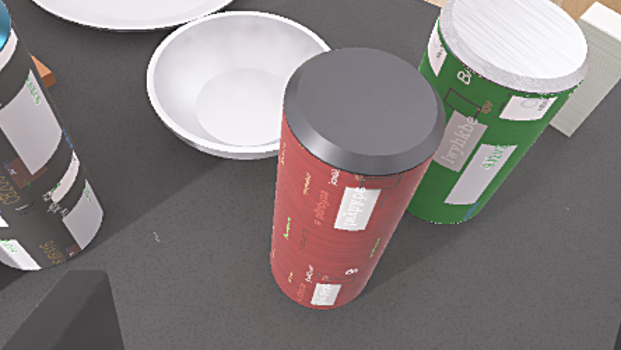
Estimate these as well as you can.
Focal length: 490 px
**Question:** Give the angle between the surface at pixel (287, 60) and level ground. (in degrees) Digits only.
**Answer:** 43

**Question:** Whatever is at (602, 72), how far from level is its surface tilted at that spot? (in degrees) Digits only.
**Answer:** 90

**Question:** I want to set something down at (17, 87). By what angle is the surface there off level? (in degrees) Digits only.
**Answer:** 90

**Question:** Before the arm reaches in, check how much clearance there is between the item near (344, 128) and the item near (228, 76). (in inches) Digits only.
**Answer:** 1

